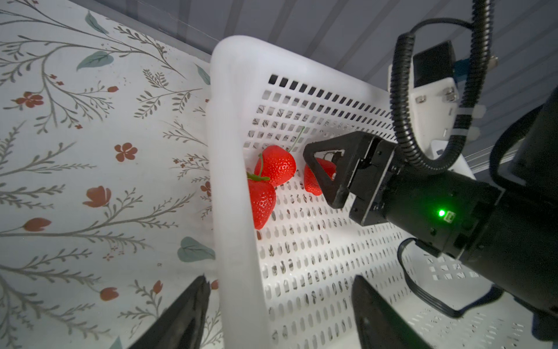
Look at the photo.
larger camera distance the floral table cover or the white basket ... The white basket.
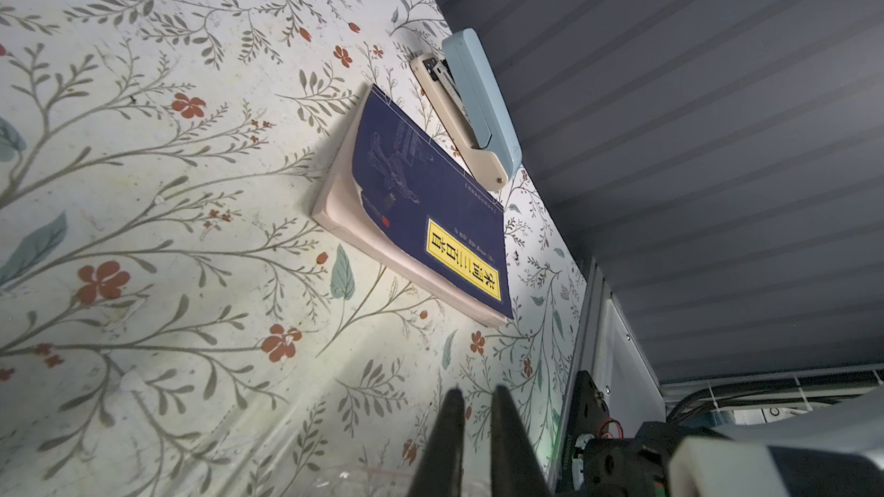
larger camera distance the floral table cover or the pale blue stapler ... The pale blue stapler.
